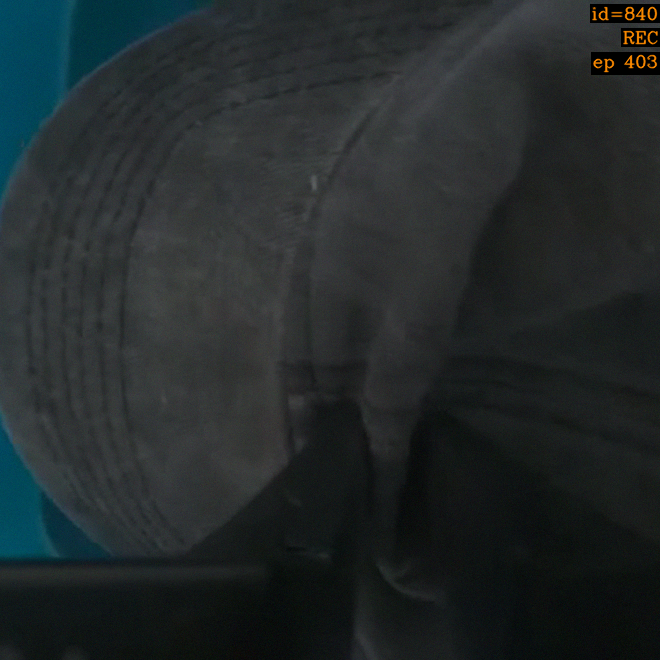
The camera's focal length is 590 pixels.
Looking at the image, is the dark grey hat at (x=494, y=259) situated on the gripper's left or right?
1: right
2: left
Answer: 1
